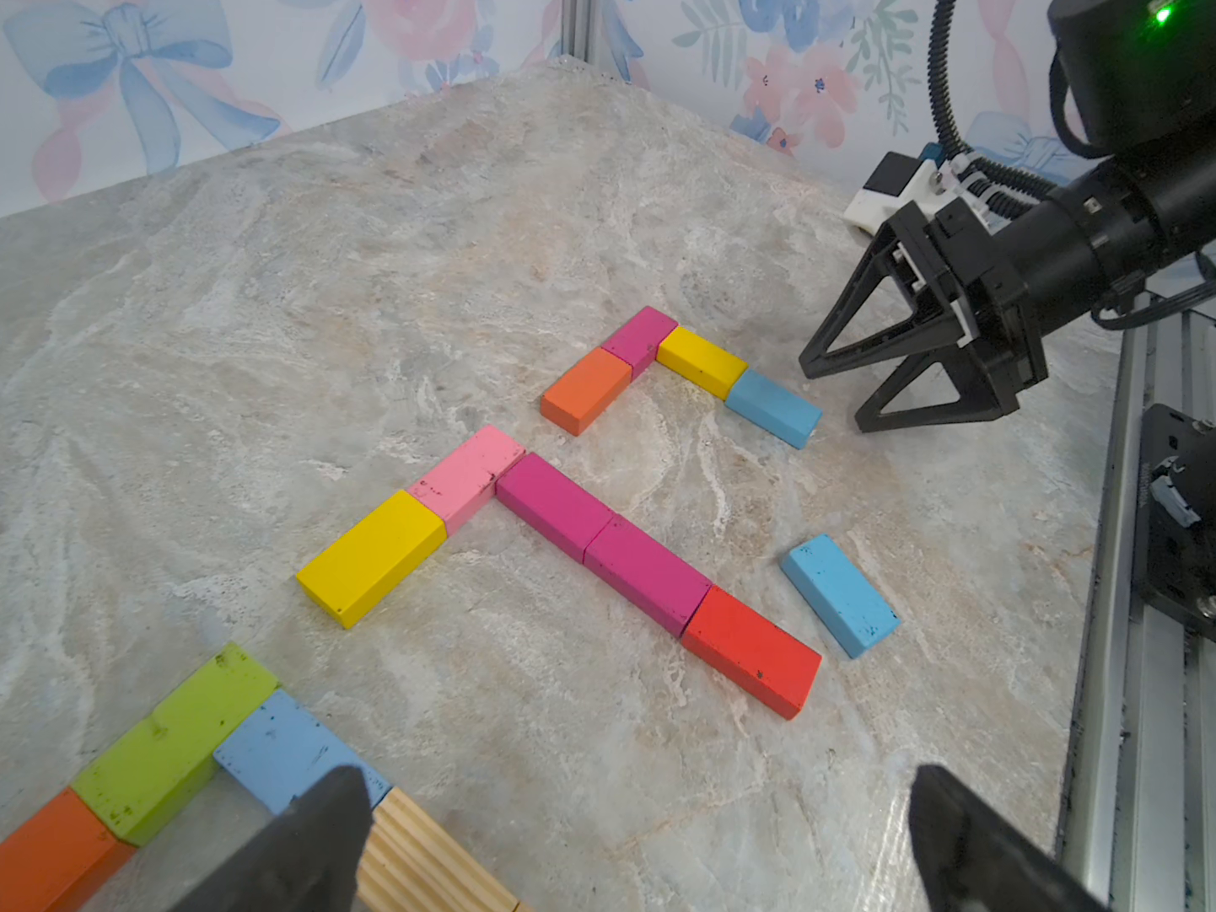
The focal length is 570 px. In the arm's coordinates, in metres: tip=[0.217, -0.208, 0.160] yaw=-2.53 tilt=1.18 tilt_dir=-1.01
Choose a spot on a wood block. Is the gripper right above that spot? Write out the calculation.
Wood block: at (438, 879)
Where the gripper would land: (590, 895)
Gap right in the image ≈ -0.052 m
Gap up in the image ≈ 0.002 m
Image right, in the arm's axes = (cos(yaw), sin(yaw)) = (cos(-2.53), sin(-2.53)) = (-0.819, -0.574)
Image up, in the arm's axes = (-sin(yaw), cos(yaw)) = (0.574, -0.819)
Move = gap right * image right + gap up * image up = -0.052 * (-0.819, -0.574) + 0.002 * (0.574, -0.819) = (0.044, 0.028) m
Target = tip + move = (0.217, -0.208) + (0.044, 0.028) = (0.261, -0.180) m
Distance to move = sqrt(0.044^2 + 0.028^2) = 0.052 m
Lined up (within 0.02 m)? 0.052 >= 0.02, so no
